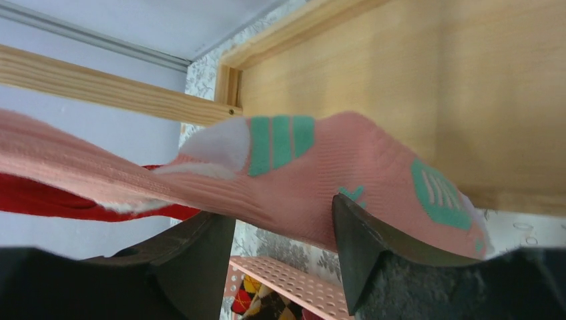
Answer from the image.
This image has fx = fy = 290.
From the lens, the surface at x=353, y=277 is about 10.5 centimetres away.
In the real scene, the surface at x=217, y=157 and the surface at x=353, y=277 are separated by 7.9 centimetres, point to point.
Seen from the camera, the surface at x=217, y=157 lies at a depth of 13.7 centimetres.
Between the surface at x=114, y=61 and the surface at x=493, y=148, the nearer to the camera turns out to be the surface at x=493, y=148.
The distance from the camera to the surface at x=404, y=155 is 17.0 centimetres.
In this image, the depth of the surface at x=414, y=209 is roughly 15.4 centimetres.
